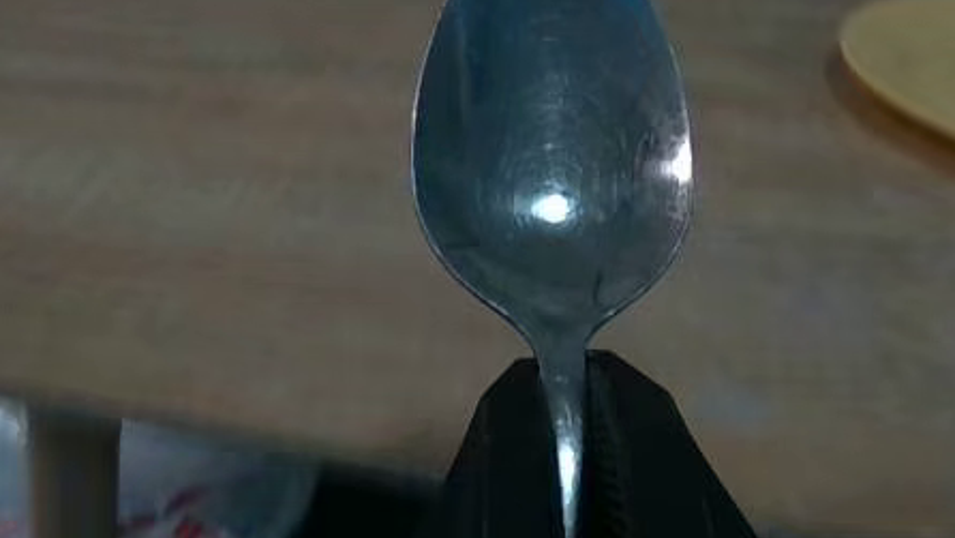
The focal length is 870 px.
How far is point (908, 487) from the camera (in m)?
0.207
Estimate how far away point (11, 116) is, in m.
0.365
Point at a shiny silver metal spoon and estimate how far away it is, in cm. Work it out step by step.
Pixel: (551, 157)
Opposite edges: (435, 249), (677, 249)
Size in the image = 677 - 435 = 242 px
Real size ≈ 3.3 cm
Depth = focal length · real size / size in the image = 870 · 3.3 / 242 = 11.9 cm
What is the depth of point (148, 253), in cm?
28.4
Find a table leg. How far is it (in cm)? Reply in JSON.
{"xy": [73, 451], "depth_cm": 42.8}
